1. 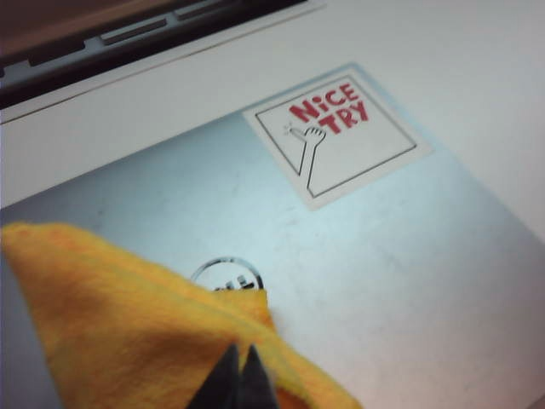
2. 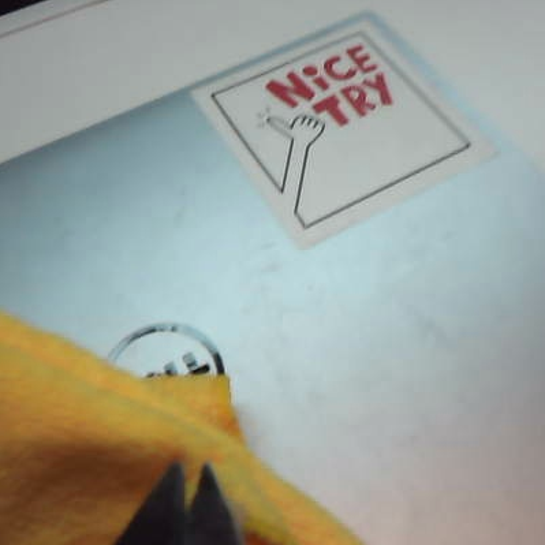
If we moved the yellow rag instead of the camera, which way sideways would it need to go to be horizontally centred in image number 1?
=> Right
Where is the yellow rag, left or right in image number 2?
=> Left
